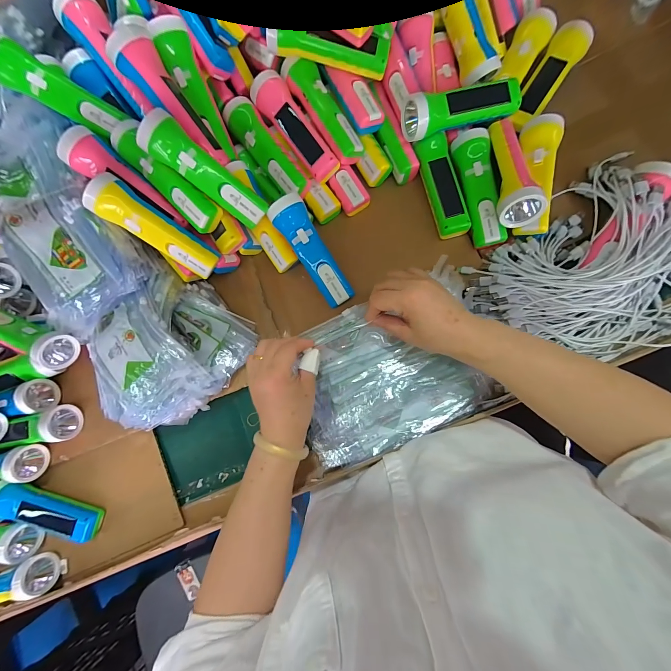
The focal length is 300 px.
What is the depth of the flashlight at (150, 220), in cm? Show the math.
Edges: (87, 184), (215, 267)
Actual size ~ 20.7 cm
Size in the image = sqrt((215 - 87)**2 + (267 - 184)**2) = 153 px
Depth = focal length * actual size / size in the image = 300 * 20.7 / 153 = 40.6 cm
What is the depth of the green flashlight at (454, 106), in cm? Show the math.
Edges: (400, 121), (520, 90)
Actual size ~ 16.9 cm
Size in the image = sqrt((520 - 400)**2 + (121 - 90)**2) = 124 px
Depth = focal length * actual size / size in the image = 300 * 16.9 / 124 = 40.9 cm
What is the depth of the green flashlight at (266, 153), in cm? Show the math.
Edges: (230, 100), (303, 197)
Actual size ~ 18.0 cm
Size in the image = sqrt((303 - 230)**2 + (197 - 100)**2) = 121 px
Depth = focal length * actual size / size in the image = 300 * 18.0 / 121 = 44.6 cm
